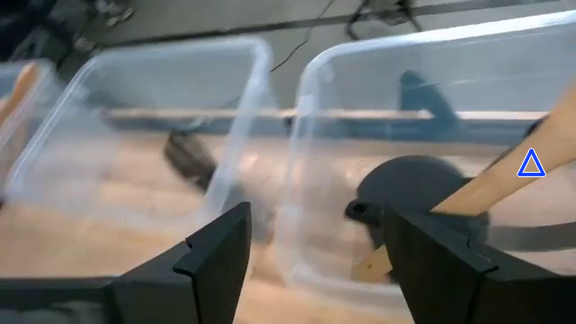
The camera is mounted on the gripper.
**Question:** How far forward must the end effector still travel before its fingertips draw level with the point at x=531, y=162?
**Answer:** 92mm

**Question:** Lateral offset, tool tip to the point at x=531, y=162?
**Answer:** Right: 154mm

